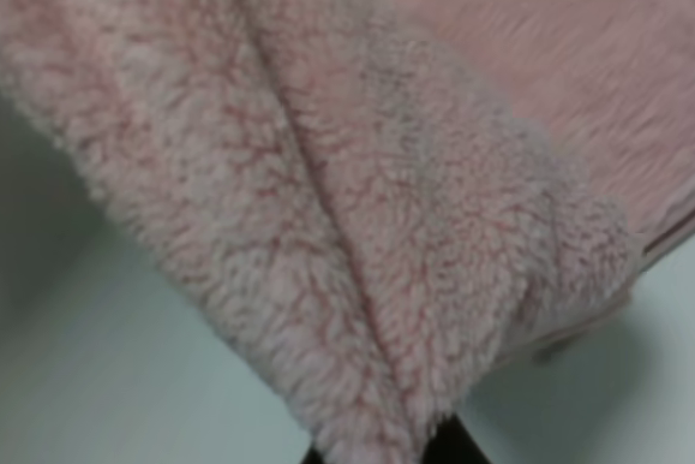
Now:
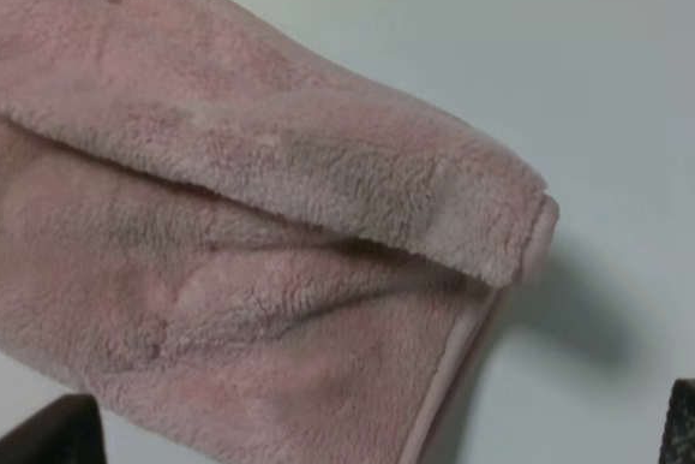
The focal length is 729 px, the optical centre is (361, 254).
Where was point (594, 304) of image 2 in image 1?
out of view
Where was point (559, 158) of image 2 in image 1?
out of view
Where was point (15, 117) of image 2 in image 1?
out of view
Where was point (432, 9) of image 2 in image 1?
out of view
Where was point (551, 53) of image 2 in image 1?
out of view
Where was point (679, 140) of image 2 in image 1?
out of view
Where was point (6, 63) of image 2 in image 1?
out of view
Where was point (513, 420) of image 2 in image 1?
out of view
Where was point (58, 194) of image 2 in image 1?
out of view
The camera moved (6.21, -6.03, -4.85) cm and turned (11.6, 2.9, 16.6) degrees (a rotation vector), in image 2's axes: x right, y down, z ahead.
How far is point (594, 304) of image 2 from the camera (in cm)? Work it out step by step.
Match in image 1: out of view, so can't triangulate
Estimated depth ~ 26.9 cm
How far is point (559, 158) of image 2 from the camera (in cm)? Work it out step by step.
Match in image 1: out of view, so can't triangulate
Estimated depth ~ 27.5 cm
